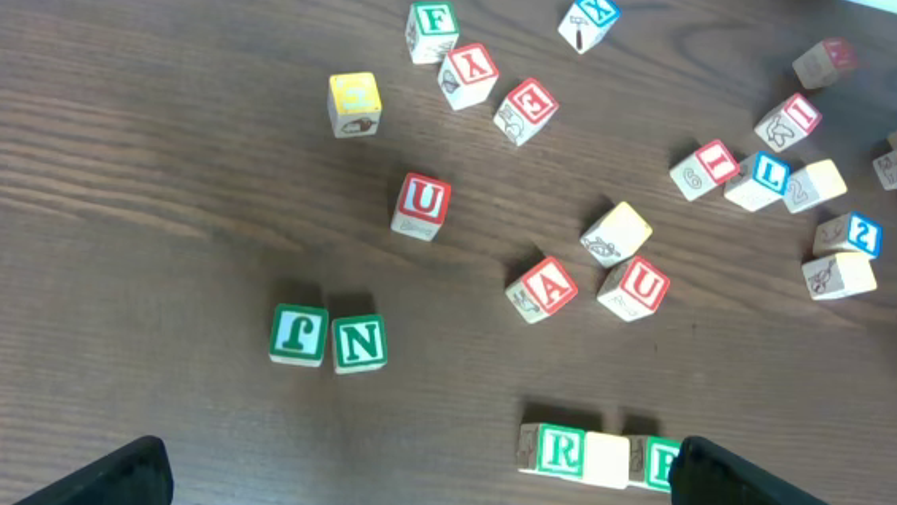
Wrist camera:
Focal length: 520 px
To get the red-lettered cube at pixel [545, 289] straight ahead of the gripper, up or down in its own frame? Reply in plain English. In the gripper's frame, pointing straight at the red-lettered cube at pixel [545, 289] requires the gripper to move down.
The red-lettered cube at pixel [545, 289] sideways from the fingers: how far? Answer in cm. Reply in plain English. Laterally, the red-lettered cube at pixel [545, 289] lies away from the gripper tips by 8.3 cm to the right.
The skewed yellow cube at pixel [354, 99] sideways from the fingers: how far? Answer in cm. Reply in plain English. Laterally, the skewed yellow cube at pixel [354, 99] lies away from the gripper tips by 4.1 cm to the left.
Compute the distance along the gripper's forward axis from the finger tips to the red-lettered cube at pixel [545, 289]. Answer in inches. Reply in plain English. The approach-axis offset between the TCP and the red-lettered cube at pixel [545, 289] is 8.9 in.
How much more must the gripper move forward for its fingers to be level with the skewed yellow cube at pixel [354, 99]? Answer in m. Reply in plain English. Counting only the direction the gripper points, the skewed yellow cube at pixel [354, 99] is ahead of the jaw tips by 0.290 m.
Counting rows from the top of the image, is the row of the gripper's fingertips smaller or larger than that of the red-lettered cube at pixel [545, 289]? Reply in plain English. The row number is larger for the gripper's fingertips.
